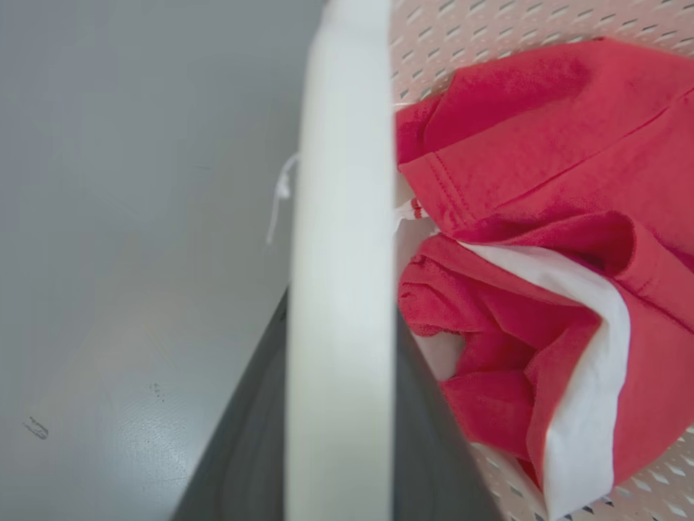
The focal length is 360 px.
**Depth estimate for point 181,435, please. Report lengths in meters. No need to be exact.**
~0.28 meters.

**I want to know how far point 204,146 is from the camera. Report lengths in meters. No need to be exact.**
~0.31 meters.

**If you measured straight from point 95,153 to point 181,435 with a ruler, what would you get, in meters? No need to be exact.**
~0.25 meters.

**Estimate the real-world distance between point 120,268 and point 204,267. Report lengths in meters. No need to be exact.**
~0.09 meters.

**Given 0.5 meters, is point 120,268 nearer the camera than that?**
Yes.

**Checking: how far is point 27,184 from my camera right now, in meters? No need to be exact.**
~0.27 meters.

